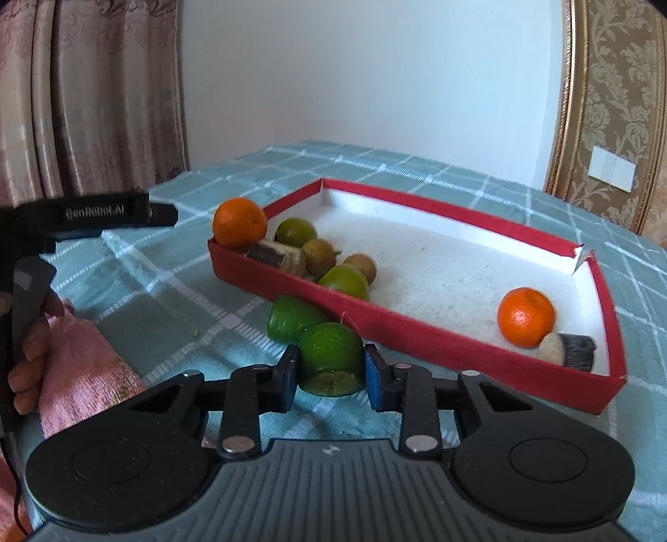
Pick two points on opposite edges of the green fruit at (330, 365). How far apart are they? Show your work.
True size: about 3.1 cm
Opposite edges: (330, 322), (330, 396)
Apparent size = 396 - 322 = 74 px
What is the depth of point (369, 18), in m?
0.647
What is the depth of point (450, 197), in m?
0.435
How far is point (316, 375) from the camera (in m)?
0.115
